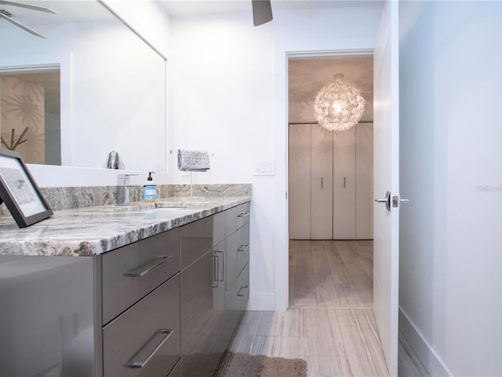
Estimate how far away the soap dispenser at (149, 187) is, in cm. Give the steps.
Edges: (149, 171), (149, 200)
Real size ≈ 16.8 cm
Apparent size = 200 - 171 = 29 px
Focal length ≈ 350 px
Depth = focal length × real size / apparent size = 350 × 16.8 / 29 = 202.8 cm
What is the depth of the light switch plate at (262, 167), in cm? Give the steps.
Edges: (254, 168), (274, 168)
Real size ≈ 15.9 cm
Apparent size = 274 - 254 = 20 px
Depth = focal length × real size / apparent size = 350 × 15.9 / 20 = 278.2 cm
